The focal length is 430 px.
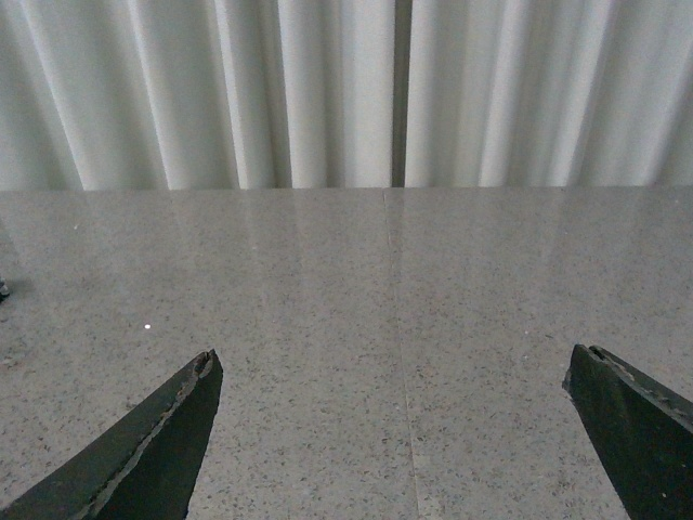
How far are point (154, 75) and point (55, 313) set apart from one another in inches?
14.38

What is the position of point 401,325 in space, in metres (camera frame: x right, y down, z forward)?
(0.046, 0.051, 0.366)

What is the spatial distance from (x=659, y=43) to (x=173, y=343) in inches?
28.00

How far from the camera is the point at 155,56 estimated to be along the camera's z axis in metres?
0.577

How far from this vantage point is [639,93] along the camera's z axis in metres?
0.615

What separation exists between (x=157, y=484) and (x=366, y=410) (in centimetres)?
22.9

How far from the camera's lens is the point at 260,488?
24.2 centimetres

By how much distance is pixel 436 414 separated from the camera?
286 millimetres

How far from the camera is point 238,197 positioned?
61.8 cm

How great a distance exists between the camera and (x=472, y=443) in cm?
26.6

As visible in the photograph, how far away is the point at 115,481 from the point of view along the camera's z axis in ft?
0.204

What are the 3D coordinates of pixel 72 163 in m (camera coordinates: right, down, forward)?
(-0.432, -0.160, 0.671)

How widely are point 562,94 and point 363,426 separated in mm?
579

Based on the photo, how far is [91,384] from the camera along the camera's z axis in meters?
0.310

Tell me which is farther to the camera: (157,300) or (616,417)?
(157,300)

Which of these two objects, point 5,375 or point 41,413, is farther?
point 5,375

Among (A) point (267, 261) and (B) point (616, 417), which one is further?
(A) point (267, 261)
